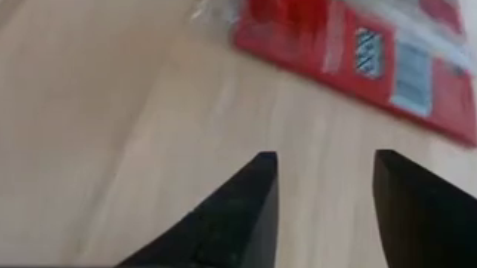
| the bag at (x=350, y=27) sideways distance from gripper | Right by 2.5 cm. |
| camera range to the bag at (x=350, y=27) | 23.6 cm. |
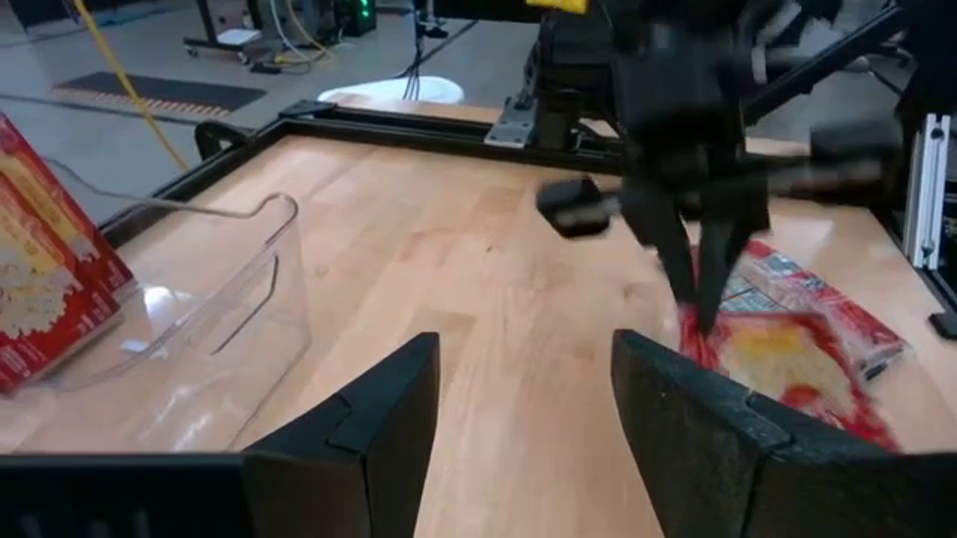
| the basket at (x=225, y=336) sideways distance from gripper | Left by 14.9 cm. |
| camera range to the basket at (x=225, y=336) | 25.9 cm. |
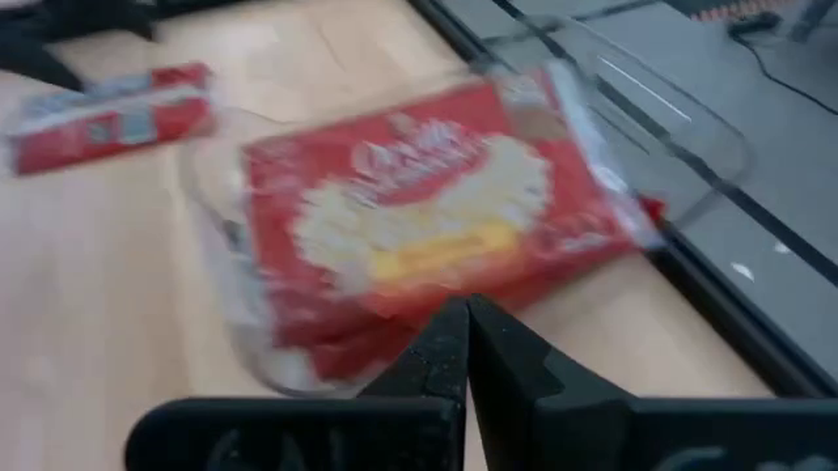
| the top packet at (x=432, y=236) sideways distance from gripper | Left by 0.5 cm. |
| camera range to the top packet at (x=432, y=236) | 18.2 cm. |
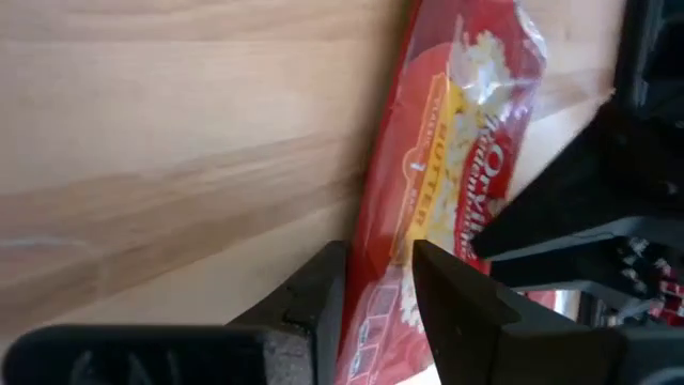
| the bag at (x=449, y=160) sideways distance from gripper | Right by 2.6 cm. |
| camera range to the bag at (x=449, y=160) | 11.9 cm. |
